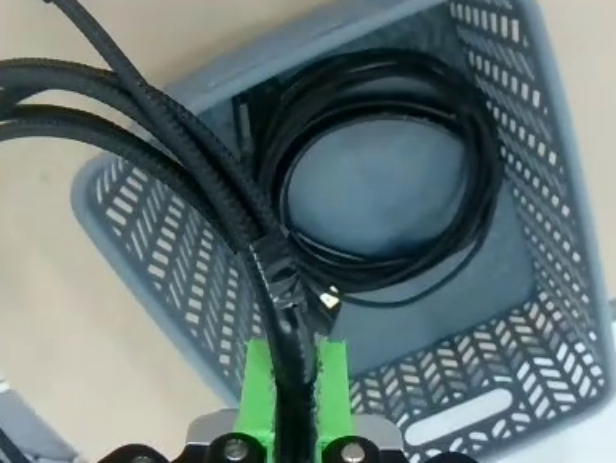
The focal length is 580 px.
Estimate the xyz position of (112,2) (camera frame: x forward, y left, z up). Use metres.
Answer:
(0.322, 0.120, 0.138)

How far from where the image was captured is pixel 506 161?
372mm

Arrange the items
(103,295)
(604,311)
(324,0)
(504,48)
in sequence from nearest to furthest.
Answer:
(504,48), (604,311), (324,0), (103,295)

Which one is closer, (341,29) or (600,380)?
(341,29)

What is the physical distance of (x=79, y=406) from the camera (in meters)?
0.487

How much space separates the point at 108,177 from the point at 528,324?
33.2 centimetres

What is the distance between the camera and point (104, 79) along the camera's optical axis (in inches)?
4.74

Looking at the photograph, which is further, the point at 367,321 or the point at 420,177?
the point at 367,321

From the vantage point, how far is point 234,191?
0.400 feet

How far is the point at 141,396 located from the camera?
0.483 metres

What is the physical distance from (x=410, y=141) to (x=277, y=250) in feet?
0.899

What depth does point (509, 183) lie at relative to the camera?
393 millimetres

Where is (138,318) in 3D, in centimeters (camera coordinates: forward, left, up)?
(44.1, 13.3, -6.8)

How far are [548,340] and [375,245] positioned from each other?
15.4 centimetres

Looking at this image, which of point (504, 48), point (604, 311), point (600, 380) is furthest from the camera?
point (600, 380)

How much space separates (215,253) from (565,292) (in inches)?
9.37

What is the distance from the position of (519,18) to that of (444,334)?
295mm

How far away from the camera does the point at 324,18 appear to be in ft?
0.964

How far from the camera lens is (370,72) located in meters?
0.333

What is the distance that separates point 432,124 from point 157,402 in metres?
0.331

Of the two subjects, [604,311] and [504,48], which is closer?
[504,48]

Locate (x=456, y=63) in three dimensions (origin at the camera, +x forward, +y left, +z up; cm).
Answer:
(35.3, -9.4, 10.7)

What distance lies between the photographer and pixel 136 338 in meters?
0.451
